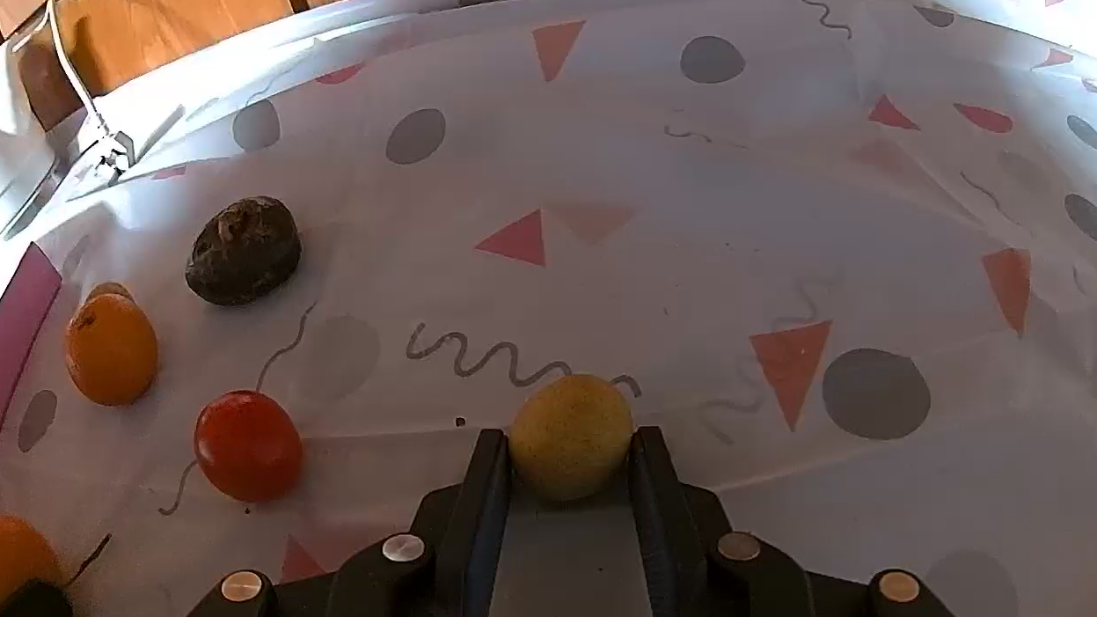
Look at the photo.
Q1. select left or right: which way must the dark fruit located at (244, 252) move to be horizontally centred in the image?
A) right B) left
A1. A

Q2. Is the width of the small yellow round fruit located at (572, 437) small enough for fingers that open to 0.01 m?
A) Yes B) No
A2. B

Q3. Which horizontal direction does the small yellow round fruit located at (572, 437) take toward the tomato located at (248, 445) in this image, right or left?
A) right B) left
A3. B

Q4. What is the depth of the small yellow round fruit located at (572, 437) relative to the dark fruit located at (244, 252), as seen from the camera: farther or closer?
A) farther B) closer
A4. B

Q5. Tell me whether the dark fruit located at (244, 252) has to head closer to the camera or farther from the camera to reach the tomato located at (248, 445).
A) closer B) farther
A5. A

Q6. quick one: in the image, would the tomato located at (248, 445) go down or up to get to the dark fruit located at (244, 252)?
A) down B) up
A6. B

